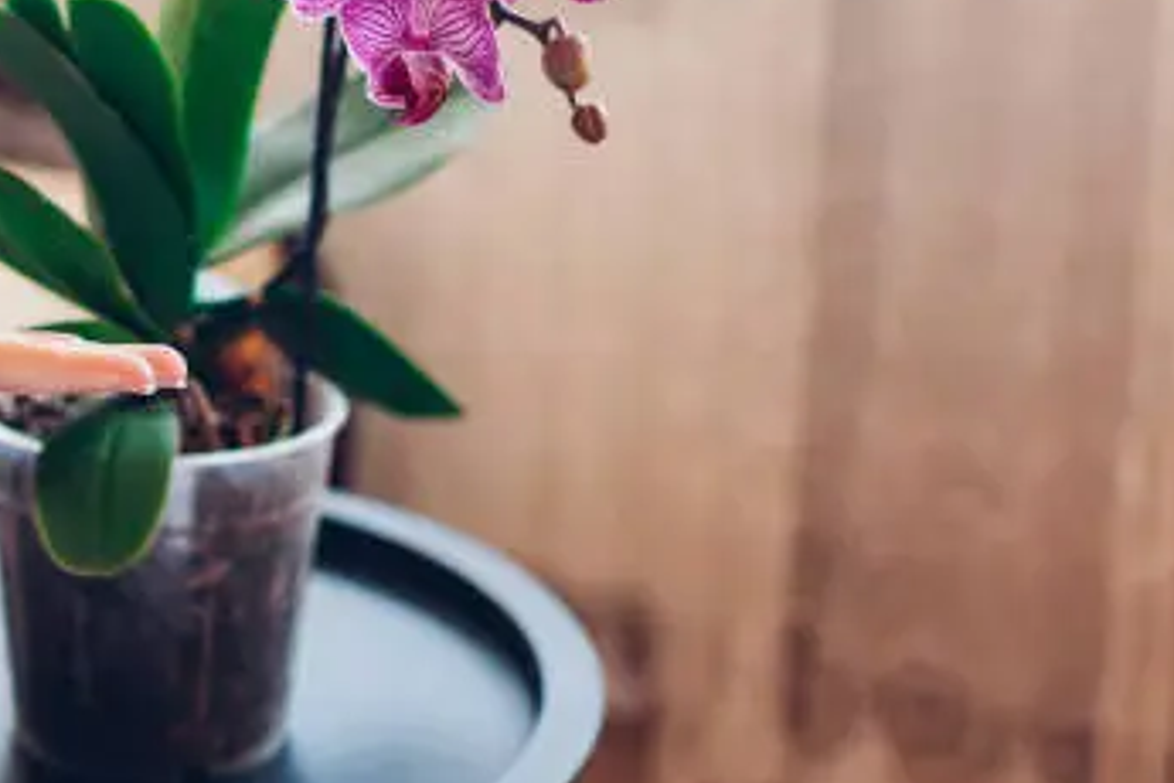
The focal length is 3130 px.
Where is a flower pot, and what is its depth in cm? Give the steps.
Pixel: (165, 614)
Endpoints: (39, 760), (345, 400)
Size in the image = √((345 − 39)² + (760 − 400)²) = 472 px
Actual size ≈ 15.7 cm
Distance = focal length × actual size ÷ size in the image = 3130 × 15.7 ÷ 472 = 104.1 cm
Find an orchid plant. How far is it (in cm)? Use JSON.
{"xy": [185, 86], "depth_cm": 106.8}
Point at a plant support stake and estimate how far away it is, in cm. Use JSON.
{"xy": [328, 25], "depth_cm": 101.8}
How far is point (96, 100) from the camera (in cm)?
104.3
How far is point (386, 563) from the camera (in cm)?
122.7
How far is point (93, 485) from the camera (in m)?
0.990
